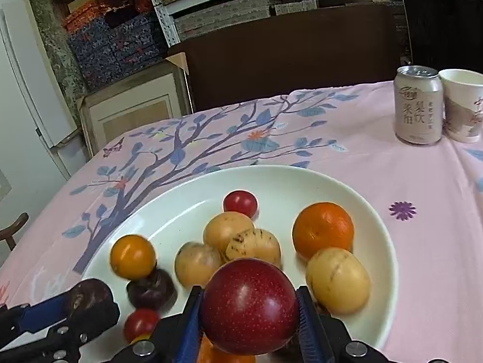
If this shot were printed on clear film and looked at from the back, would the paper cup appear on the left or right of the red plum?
left

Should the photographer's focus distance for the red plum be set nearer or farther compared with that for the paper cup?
nearer

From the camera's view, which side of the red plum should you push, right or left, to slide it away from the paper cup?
right

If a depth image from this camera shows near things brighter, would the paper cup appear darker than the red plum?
yes

